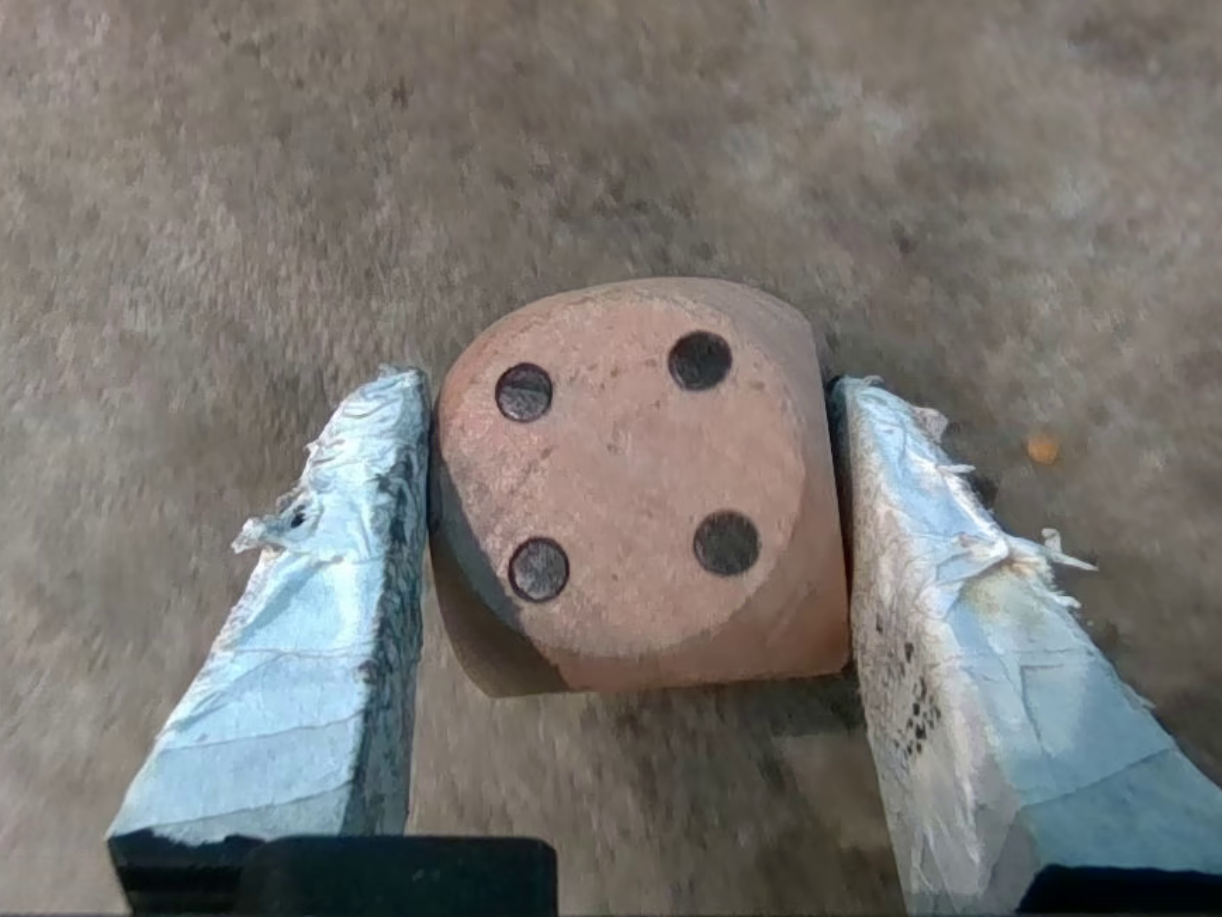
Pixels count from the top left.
The width across the tan rounded-corner die works out to 5.1 centimetres.
